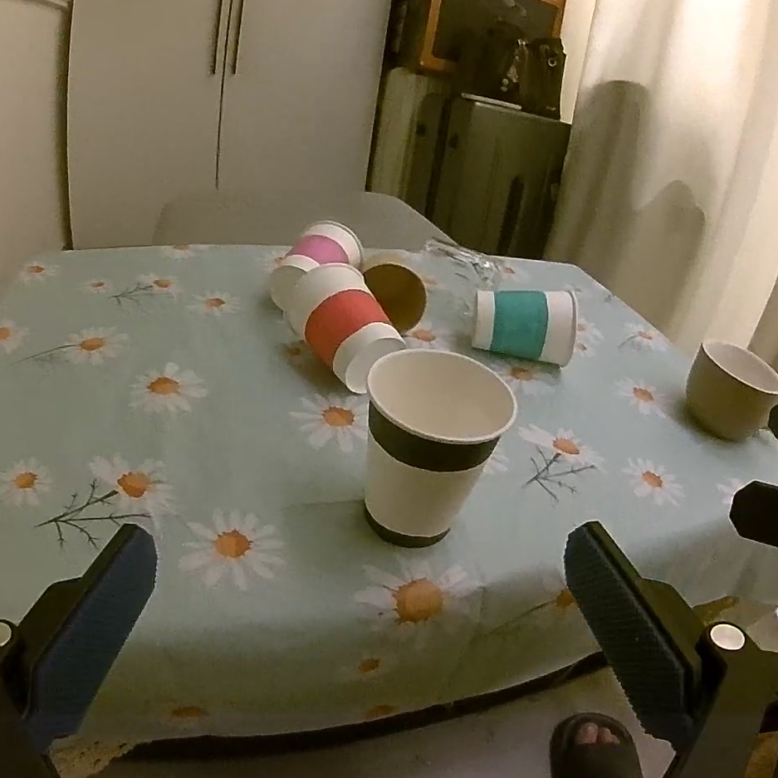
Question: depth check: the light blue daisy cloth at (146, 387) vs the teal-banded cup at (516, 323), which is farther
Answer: teal-banded cup

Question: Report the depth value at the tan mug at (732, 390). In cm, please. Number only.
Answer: 37.5

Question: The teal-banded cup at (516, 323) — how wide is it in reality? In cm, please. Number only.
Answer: 6.1

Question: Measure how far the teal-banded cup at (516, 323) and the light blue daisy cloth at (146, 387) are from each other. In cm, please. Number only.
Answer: 31.2

